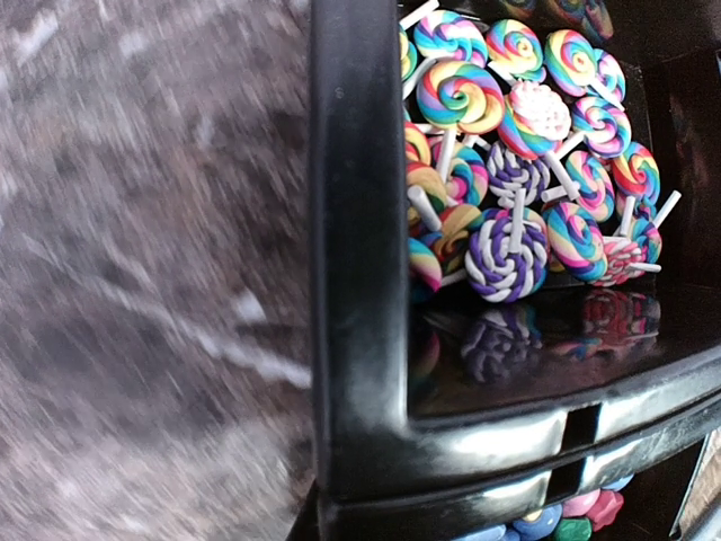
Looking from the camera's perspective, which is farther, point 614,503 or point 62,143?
point 614,503

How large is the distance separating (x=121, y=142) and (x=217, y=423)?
0.093 meters

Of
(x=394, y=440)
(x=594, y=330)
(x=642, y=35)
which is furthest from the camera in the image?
(x=642, y=35)

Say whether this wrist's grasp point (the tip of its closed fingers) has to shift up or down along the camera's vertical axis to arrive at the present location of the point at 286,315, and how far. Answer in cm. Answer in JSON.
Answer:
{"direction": "up", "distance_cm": 4.1}

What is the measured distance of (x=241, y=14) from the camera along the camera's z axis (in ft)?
0.335

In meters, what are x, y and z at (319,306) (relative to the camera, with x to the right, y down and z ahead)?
(-0.003, 0.004, 0.043)

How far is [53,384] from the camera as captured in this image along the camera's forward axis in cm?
10.0

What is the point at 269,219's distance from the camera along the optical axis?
0.366 ft

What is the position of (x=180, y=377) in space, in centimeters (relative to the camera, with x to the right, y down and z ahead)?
(-5.3, 3.3, 11.0)

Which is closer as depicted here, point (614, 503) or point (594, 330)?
point (594, 330)

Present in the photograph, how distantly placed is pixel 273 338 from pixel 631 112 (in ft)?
0.570

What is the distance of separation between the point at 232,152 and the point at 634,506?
0.230 m

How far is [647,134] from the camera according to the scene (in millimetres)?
131

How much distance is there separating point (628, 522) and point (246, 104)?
241 mm

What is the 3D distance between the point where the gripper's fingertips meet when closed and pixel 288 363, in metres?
0.042

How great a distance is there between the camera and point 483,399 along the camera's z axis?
0.048m

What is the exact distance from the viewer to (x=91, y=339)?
102mm

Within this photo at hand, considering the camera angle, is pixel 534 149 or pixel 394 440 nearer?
pixel 394 440

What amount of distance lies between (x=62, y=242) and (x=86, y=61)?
0.060 m

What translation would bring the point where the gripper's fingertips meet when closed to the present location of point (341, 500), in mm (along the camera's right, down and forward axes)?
(-4, -25, -49)

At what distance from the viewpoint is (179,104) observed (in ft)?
0.333

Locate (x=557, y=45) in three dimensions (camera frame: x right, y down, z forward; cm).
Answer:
(7.3, -8.0, 10.7)

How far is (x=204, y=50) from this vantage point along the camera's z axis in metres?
0.101

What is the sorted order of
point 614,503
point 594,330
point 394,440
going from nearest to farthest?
point 394,440, point 594,330, point 614,503

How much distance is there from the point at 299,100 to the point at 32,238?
0.318 feet

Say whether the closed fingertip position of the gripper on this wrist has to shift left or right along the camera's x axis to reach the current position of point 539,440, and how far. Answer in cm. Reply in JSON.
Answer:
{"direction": "right", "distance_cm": 2.4}

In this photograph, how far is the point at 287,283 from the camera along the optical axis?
11.5cm
